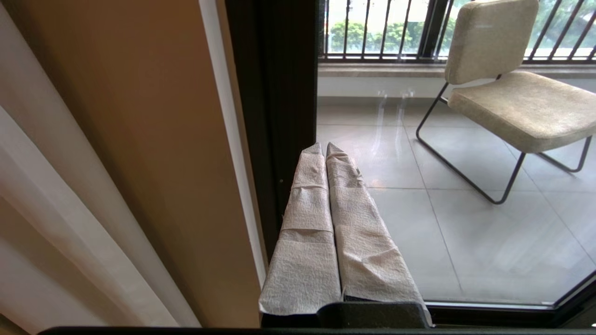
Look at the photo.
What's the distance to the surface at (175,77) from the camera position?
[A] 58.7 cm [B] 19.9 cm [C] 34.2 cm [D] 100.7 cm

[C]

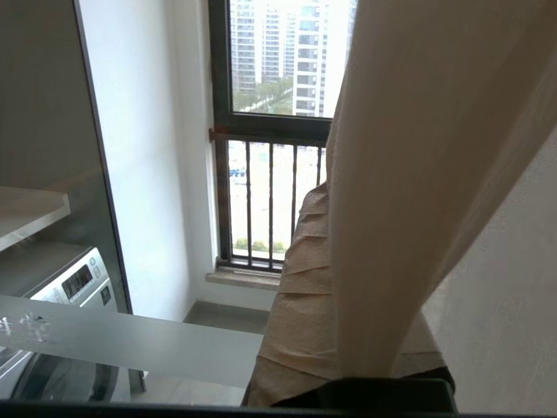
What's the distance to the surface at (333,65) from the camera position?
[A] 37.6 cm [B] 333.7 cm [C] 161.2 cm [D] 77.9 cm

[C]

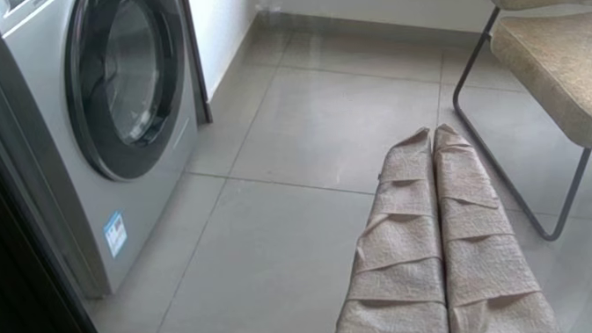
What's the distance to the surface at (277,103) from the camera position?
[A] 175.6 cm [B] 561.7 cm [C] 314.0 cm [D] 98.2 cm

[A]

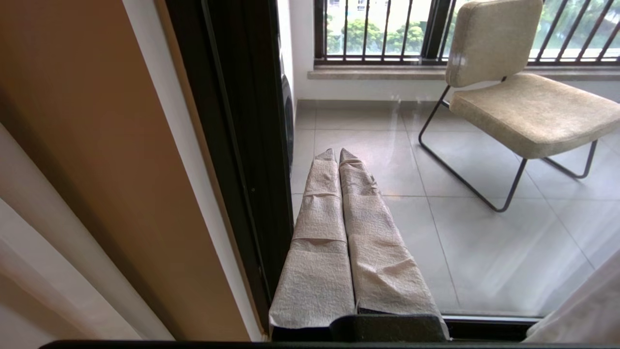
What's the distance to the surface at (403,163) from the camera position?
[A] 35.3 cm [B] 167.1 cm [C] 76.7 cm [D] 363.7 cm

[B]

